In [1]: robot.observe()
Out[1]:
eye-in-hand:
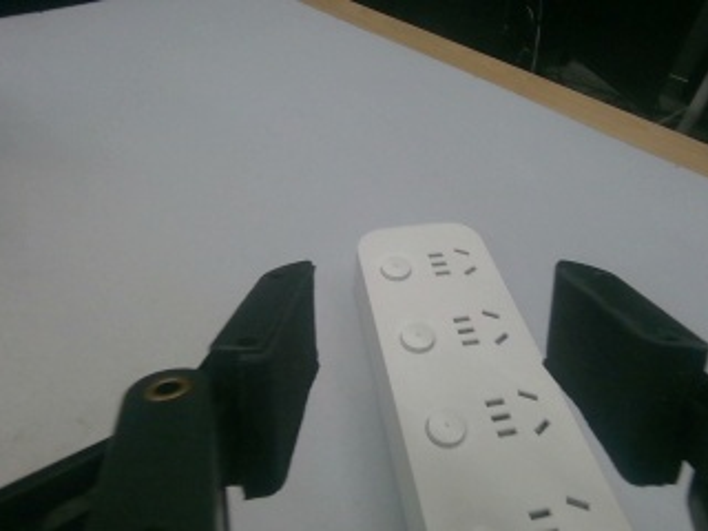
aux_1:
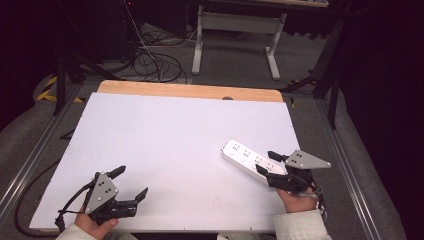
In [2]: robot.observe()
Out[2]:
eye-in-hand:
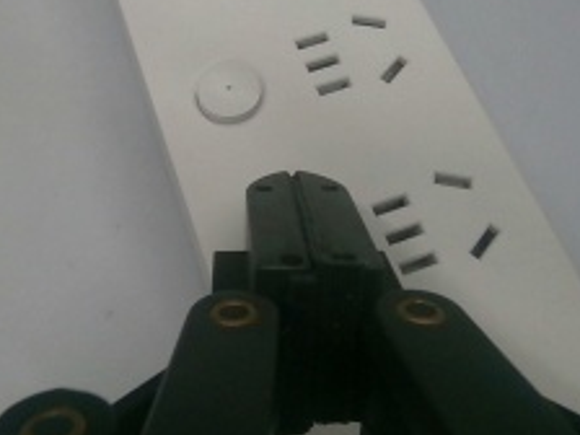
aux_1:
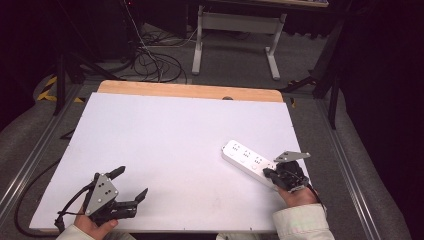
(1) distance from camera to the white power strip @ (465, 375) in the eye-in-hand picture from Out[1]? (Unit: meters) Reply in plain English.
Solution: The distance between the lens and the white power strip @ (465, 375) in the eye-in-hand picture from Out[1] is 0.193m.
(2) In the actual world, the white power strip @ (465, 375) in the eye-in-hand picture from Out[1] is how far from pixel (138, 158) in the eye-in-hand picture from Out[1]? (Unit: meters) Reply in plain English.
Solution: Taking depth into account, the white power strip @ (465, 375) in the eye-in-hand picture from Out[1] and pixel (138, 158) in the eye-in-hand picture from Out[1] are 0.280m apart.
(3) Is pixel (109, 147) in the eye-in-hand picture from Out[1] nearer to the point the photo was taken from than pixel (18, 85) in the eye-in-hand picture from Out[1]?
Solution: yes
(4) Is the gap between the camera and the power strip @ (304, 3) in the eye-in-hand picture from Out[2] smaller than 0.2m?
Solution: yes
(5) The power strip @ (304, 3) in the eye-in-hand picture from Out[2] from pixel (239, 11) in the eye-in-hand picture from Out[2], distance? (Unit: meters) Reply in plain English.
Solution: distance from the power strip @ (304, 3) in the eye-in-hand picture from Out[2] to pixel (239, 11) in the eye-in-hand picture from Out[2] is roughly 0.015m
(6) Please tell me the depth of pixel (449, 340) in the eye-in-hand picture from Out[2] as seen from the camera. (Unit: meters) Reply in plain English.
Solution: In camera coordinates, pixel (449, 340) in the eye-in-hand picture from Out[2] has a depth of 0.069m.
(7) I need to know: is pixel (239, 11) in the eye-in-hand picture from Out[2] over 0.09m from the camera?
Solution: yes
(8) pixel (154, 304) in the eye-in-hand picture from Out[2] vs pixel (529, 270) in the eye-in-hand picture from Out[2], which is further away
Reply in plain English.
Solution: Comparing pixel (154, 304) in the eye-in-hand picture from Out[2] with pixel (529, 270) in the eye-in-hand picture from Out[2], the object at greater depth is pixel (154, 304) in the eye-in-hand picture from Out[2].
